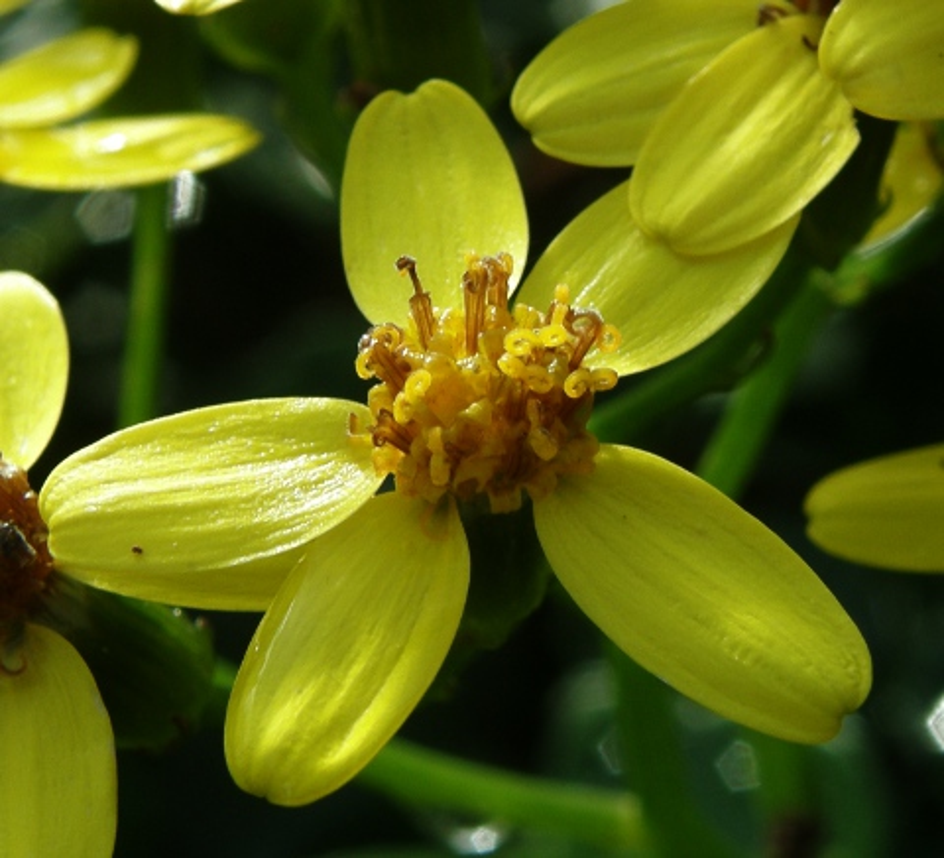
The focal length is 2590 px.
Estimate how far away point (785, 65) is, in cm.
6.5
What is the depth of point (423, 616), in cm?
6.1
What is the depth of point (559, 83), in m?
0.066
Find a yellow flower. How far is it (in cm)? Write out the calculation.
Pixel: (441, 459)
Opposite edges: (63, 465), (830, 595)
Span in pixels = √((830 − 63)² + (595 − 465)²) = 778 px
True span ≈ 1.8 cm
Depth = focal length × true span ÷ span in pixels = 2590 × 1.8 ÷ 778 = 6.0 cm
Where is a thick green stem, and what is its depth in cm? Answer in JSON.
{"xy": [506, 796], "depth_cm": 7.9}
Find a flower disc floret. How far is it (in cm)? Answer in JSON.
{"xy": [484, 390], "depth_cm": 6.5}
